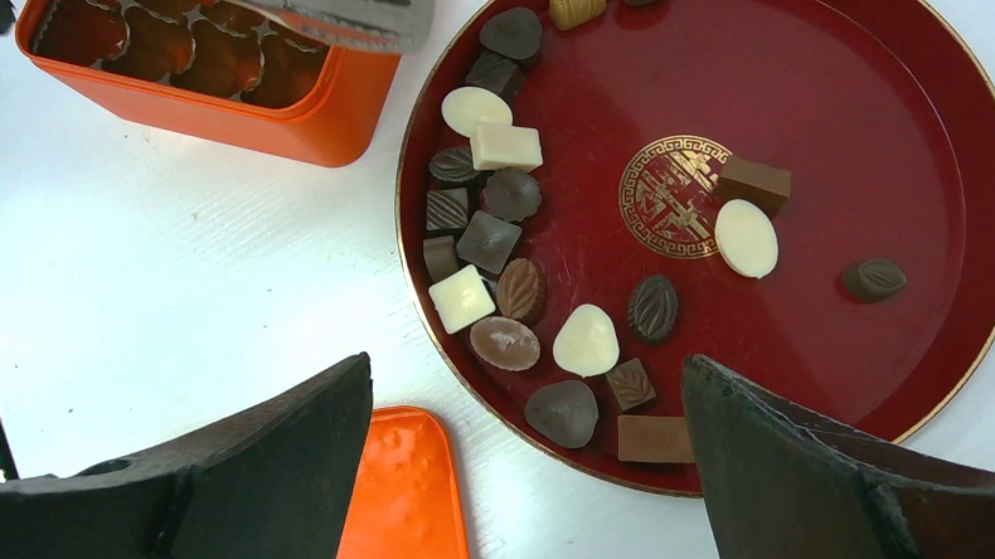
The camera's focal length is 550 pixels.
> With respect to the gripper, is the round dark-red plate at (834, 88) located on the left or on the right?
To reach the round dark-red plate, the hand has to go right.
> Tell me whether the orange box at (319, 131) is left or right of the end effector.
In this image, the orange box at (319, 131) sits on the gripper's left.
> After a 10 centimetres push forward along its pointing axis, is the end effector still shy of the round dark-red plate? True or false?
true
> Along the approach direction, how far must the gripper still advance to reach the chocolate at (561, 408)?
The forward offset of the chocolate at (561, 408) from the gripper's fingertips along the gripper's pointing direction is 4.3 centimetres.
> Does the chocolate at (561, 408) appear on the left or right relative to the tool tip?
The side of the gripper that the chocolate at (561, 408) is on is the right.
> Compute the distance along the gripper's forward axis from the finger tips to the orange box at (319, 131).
Only counting the approach direction, the orange box at (319, 131) is forward of the fingertip plane by 16.6 centimetres.
